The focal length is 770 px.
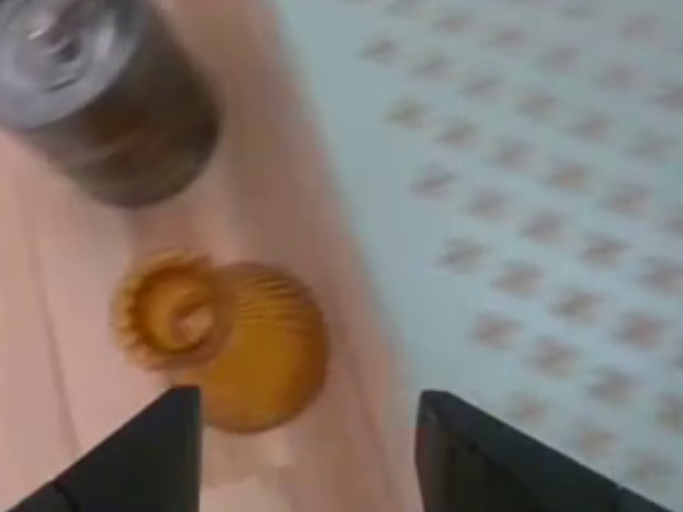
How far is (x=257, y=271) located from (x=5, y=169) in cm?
14.5

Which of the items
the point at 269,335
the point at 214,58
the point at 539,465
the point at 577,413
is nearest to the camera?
the point at 539,465

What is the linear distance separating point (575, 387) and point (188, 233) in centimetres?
21.4

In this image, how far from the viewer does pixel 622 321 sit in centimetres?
14.4

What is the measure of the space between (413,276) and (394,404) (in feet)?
0.501

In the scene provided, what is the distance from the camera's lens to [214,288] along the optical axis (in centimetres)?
22.9

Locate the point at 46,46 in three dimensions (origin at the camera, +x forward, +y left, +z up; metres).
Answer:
(0.256, 0.102, 0.072)

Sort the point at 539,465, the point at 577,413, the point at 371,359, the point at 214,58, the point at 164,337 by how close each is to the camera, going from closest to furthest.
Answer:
the point at 539,465, the point at 577,413, the point at 164,337, the point at 371,359, the point at 214,58

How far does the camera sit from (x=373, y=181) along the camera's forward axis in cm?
16.0

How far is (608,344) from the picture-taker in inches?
5.67

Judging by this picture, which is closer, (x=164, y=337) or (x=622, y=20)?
(x=622, y=20)

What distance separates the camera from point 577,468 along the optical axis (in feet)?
0.265

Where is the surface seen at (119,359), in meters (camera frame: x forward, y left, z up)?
(0.317, 0.094, -0.044)

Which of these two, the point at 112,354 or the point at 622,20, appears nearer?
the point at 622,20

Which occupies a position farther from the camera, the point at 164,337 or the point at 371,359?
the point at 371,359

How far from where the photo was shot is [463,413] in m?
0.096

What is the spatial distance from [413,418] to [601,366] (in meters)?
0.159

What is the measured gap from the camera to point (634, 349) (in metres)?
0.143

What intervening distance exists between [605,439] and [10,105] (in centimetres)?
21.3

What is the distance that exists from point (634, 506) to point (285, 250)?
25.2 centimetres

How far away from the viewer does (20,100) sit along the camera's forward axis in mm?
254

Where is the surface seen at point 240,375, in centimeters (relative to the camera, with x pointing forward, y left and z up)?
(26.7, 3.6, -4.2)

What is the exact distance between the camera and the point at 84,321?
12.70 inches
